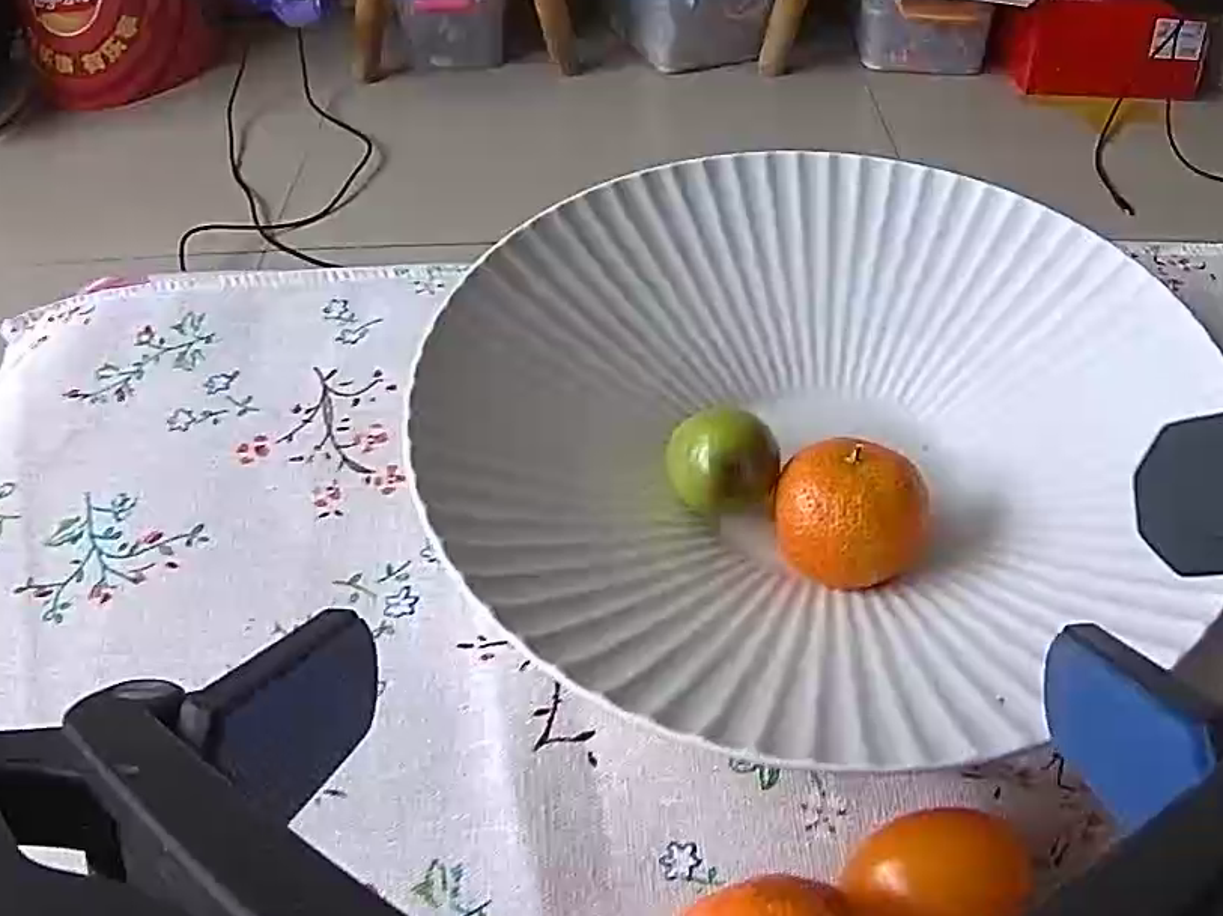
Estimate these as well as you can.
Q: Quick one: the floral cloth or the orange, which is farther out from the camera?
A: floral cloth
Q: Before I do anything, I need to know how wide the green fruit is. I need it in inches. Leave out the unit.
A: 1.1
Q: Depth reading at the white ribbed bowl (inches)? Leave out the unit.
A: 13.0
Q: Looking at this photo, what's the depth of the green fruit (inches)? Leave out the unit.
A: 10.2
